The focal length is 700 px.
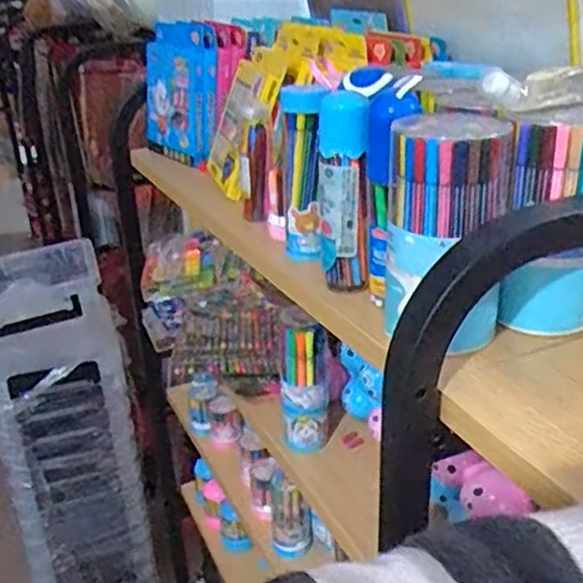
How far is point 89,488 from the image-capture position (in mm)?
1345

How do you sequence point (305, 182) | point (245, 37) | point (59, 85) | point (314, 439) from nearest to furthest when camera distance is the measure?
point (305, 182)
point (314, 439)
point (245, 37)
point (59, 85)

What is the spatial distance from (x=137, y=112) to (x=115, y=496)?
71.9 cm

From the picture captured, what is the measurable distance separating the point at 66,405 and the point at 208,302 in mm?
379

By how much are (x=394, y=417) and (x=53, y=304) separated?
878 mm

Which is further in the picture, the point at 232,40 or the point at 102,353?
the point at 102,353

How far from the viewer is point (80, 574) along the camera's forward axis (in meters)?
1.423

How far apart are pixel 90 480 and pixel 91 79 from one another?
142.8 cm

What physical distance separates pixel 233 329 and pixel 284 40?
430 millimetres

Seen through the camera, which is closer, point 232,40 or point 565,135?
point 565,135

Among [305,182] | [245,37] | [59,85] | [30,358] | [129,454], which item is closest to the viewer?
[305,182]

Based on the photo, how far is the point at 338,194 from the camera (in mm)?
615

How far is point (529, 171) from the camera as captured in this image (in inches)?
20.78

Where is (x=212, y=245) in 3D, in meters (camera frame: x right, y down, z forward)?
(-0.142, -0.082, 1.264)

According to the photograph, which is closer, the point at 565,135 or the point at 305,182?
the point at 565,135

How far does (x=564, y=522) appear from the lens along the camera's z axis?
309 millimetres

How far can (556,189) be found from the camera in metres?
0.527

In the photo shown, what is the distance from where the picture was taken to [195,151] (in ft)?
3.511

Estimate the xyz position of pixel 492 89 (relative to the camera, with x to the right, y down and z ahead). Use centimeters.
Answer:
(15.1, -15.2, 52.9)

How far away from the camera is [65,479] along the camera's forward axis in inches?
52.46

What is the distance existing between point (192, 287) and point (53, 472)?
0.464m

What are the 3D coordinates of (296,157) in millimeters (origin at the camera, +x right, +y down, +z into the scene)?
(5, -134, 702)

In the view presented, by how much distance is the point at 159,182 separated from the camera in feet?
3.639
